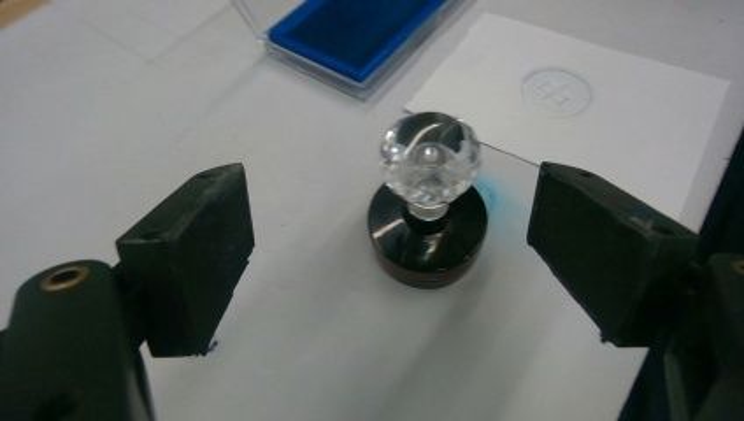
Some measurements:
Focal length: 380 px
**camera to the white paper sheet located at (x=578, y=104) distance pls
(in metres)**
0.218 metres

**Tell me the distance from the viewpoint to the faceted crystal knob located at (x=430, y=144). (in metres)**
0.123 metres

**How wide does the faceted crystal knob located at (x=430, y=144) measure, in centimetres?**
3.2 centimetres

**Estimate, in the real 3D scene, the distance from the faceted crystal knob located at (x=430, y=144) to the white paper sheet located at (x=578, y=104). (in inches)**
5.6 inches

